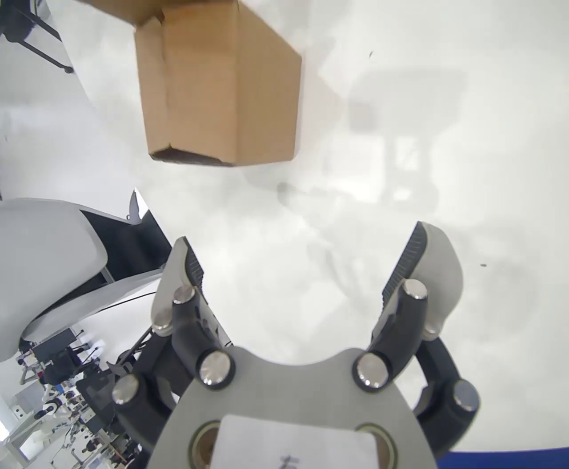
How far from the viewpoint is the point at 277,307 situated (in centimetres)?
25.9

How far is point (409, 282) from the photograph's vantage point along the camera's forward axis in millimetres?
73

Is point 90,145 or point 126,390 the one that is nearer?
point 126,390

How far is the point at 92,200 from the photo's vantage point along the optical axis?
73.40 inches

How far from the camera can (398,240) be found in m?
0.174

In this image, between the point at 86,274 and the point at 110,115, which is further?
the point at 86,274

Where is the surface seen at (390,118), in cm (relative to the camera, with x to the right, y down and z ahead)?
(6.9, -7.3, 15.0)

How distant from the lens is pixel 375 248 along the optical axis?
18.4 centimetres

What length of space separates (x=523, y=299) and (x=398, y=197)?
11.7 centimetres

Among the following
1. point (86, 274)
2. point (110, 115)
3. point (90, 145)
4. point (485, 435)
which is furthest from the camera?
point (90, 145)

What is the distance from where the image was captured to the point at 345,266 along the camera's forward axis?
0.201 meters

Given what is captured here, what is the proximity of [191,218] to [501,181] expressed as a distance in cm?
30.2

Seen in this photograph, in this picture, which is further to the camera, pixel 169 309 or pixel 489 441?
pixel 489 441

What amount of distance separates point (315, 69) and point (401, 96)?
66 mm

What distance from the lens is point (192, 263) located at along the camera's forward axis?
0.325 feet

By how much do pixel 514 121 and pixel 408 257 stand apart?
4.75 inches

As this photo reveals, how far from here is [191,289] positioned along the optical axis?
0.258 feet

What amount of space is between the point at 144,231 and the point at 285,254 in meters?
0.713

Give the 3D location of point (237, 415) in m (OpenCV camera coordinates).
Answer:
(-0.014, 0.047, 0.049)

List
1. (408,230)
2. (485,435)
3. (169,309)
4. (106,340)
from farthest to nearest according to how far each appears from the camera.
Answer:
(106,340) > (485,435) > (408,230) > (169,309)

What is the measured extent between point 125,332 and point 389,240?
350.1 centimetres

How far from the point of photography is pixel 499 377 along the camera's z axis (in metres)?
0.171

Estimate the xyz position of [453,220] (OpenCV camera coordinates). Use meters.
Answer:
(0.115, -0.002, 0.153)
